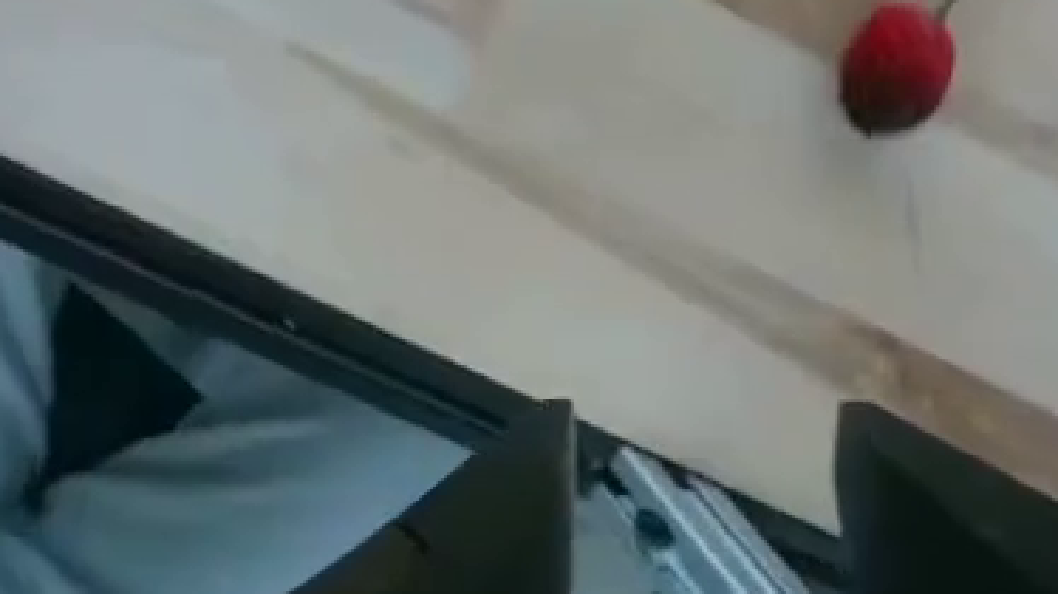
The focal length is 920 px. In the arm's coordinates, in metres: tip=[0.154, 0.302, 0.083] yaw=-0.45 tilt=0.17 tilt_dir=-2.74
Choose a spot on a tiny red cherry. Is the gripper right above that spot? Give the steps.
Tiny red cherry: pixel (898, 66)
Going straight down, the gripper lands at: (741, 166)
Gap right in the image ≈ 0.028 m
Gap up in the image ≈ 0.023 m
Image right, in the arm's axes = (cos(yaw), sin(yaw)) = (cos(-0.45), sin(-0.45)) = (0.900, -0.435)
Image up, in the arm's axes = (-sin(yaw), cos(yaw)) = (0.435, 0.900)
Move = gap right × image right + gap up × image up = 0.028 × (0.900, -0.435) + 0.023 × (0.435, 0.900) = (0.035, 0.009) m
Goal = tip + move = (0.154, 0.302) + (0.035, 0.009) = (0.189, 0.311) m
Length of the move = √(0.035² + 0.009²) = 0.036 m
Lined up (within 0.02 m)? 0.036 ≥ 0.02, so no
